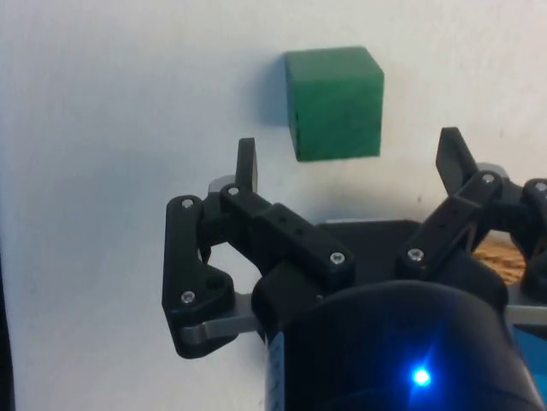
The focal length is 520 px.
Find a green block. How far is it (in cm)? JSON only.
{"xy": [335, 85], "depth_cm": 27.8}
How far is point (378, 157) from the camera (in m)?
0.361
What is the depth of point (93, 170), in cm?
35.4
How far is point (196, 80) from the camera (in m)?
0.324
